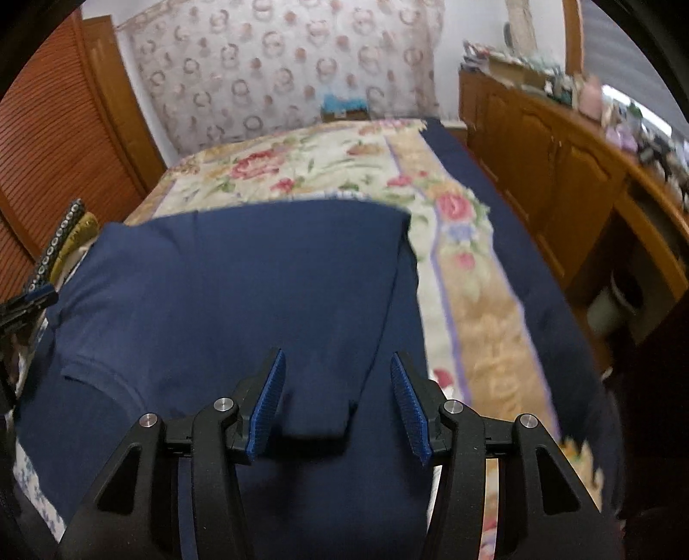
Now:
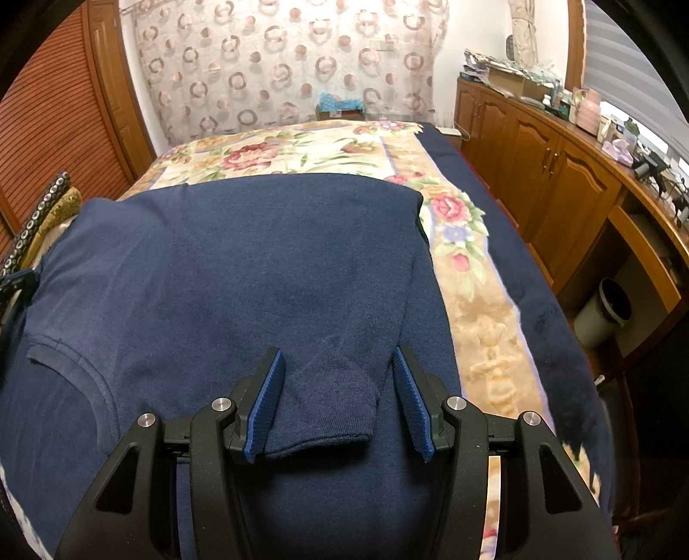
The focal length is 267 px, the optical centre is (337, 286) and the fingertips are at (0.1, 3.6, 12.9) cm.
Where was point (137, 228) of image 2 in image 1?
[155, 254]
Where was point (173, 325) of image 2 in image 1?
[194, 341]
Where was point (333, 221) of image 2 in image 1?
[325, 243]
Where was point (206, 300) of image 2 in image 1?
[219, 317]
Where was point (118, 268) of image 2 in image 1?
[141, 292]
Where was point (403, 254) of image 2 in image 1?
[387, 273]
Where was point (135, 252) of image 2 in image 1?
[155, 277]
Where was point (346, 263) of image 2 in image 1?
[337, 280]
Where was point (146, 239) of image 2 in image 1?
[164, 264]
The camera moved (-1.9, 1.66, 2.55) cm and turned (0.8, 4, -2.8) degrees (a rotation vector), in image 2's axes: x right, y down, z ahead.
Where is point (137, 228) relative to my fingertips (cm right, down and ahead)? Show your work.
Match in image 1: (155, 254)
Lens distortion: too large to triangulate
Estimated depth ≈ 20.5 cm
Right of the camera ≈ -19.8 cm
Down from the camera ≈ -5.8 cm
From the fingertips = (right, down, depth) - fingertips = (-19.8, -5.8, 20.5) - (0.1, 3.6, 12.9) = (-19.9, -9.4, 7.6) cm
Is that point where the fingertips would close? no
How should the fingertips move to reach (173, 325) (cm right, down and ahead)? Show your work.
Match in image 1: (194, 341)
Lens distortion: too large to triangulate
Estimated depth ≈ 13.6 cm
Right of the camera ≈ -9.7 cm
Down from the camera ≈ 2.3 cm
From the fingertips = (right, down, depth) - fingertips = (-9.7, 2.3, 13.6) - (0.1, 3.6, 12.9) = (-9.8, -1.3, 0.7) cm
Is that point where the fingertips would close? no
